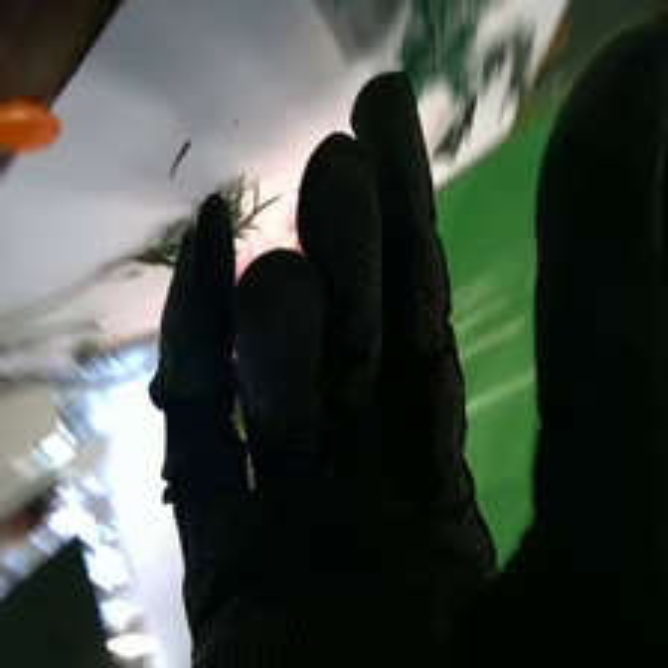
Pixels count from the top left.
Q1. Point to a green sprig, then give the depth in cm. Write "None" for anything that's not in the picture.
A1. [240, 210], 17.6cm

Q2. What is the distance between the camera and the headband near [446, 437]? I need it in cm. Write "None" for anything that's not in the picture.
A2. None

